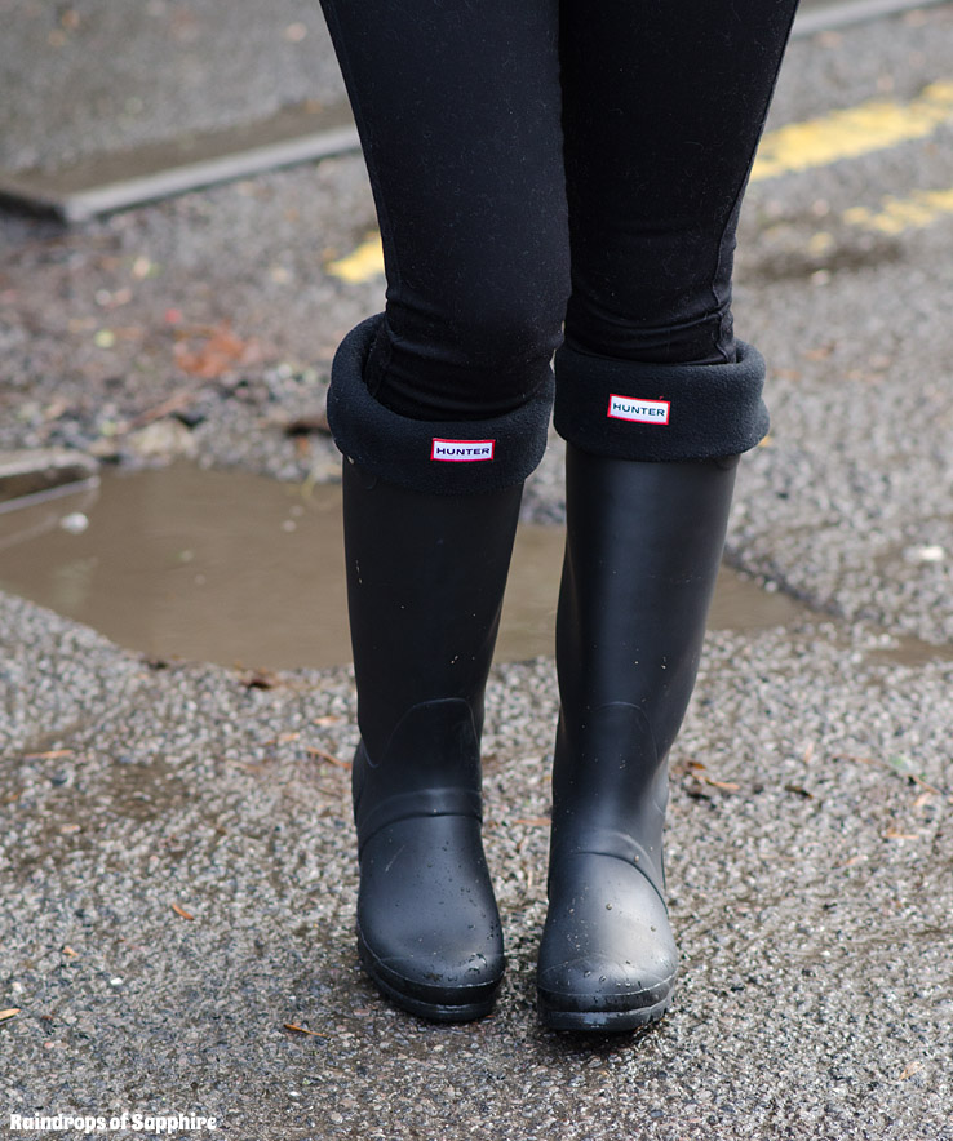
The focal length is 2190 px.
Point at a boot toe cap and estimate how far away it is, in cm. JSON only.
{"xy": [606, 950], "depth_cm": 141.6}
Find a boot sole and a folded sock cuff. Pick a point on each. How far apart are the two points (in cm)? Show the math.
Boot sole: at (430, 1004), depth ≈ 144.0 cm
Folded sock cuff: at (429, 440), depth ≈ 137.6 cm
Offset across the image ≈ 36.7 cm
Depth offset = 144.0 - 137.6 = 6.4 cm
Total distance = √(offset across the image² + depth offset²) = √(36.7² + 6.4²) = 37.3 cm
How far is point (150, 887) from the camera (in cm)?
160.6
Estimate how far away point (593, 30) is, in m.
1.299
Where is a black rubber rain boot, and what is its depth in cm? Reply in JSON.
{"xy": [426, 674], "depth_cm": 145.1}
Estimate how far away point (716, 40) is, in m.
1.298
